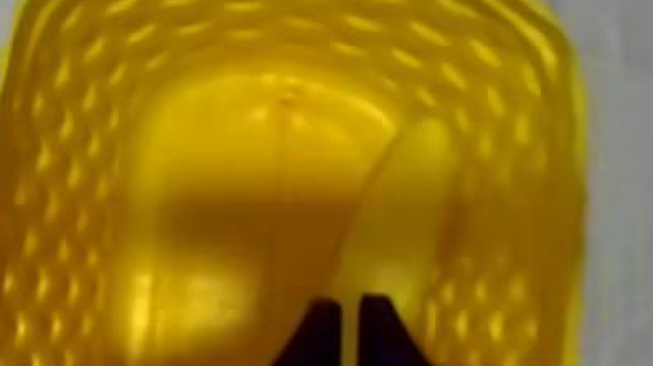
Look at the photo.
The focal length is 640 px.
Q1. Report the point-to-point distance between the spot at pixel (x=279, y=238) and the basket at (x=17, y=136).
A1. About 12 centimetres.

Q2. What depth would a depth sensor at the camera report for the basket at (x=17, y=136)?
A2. Close to 18 centimetres.

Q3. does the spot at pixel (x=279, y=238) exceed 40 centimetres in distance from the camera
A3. No.

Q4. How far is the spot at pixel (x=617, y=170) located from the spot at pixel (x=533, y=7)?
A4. 14 centimetres

